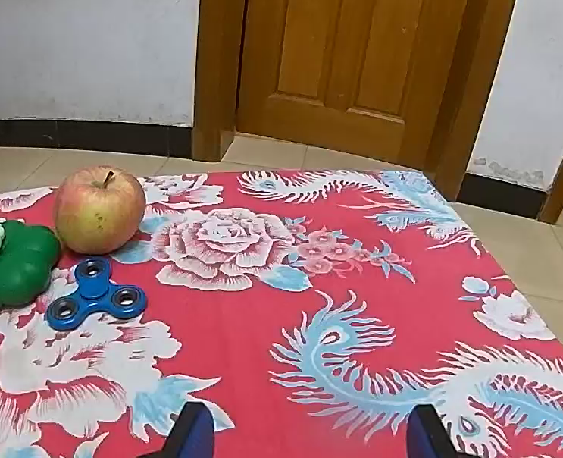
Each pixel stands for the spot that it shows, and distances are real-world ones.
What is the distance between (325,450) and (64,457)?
0.145 metres

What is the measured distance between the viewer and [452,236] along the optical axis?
1.377 feet

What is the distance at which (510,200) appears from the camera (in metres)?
1.602

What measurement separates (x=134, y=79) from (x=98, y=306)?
1.449 meters

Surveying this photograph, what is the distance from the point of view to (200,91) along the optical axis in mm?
1571

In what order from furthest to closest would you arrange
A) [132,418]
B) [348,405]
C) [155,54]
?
1. [155,54]
2. [348,405]
3. [132,418]

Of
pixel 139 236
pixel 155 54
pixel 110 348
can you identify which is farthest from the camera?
pixel 155 54

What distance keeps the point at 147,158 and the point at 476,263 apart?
4.905 ft

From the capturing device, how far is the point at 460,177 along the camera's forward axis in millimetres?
1590

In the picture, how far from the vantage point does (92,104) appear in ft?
5.341

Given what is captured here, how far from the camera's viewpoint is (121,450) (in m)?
0.221

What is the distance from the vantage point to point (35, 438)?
218 millimetres

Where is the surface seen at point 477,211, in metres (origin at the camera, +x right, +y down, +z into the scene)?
(0.714, -0.077, 1.605)

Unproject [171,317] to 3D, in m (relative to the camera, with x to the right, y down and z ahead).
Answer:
(-0.075, 0.059, 0.308)

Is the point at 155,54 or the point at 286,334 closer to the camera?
the point at 286,334

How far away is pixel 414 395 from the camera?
0.870 ft

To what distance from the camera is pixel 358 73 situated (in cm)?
168.8

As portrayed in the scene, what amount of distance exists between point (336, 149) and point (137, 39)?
887 millimetres

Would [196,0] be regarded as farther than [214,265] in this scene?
Yes

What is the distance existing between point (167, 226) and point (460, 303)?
0.250m

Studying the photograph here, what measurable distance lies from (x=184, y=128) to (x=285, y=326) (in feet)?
4.775

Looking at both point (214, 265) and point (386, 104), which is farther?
point (386, 104)

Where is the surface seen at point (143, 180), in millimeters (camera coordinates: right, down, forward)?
(-139, -52, 458)
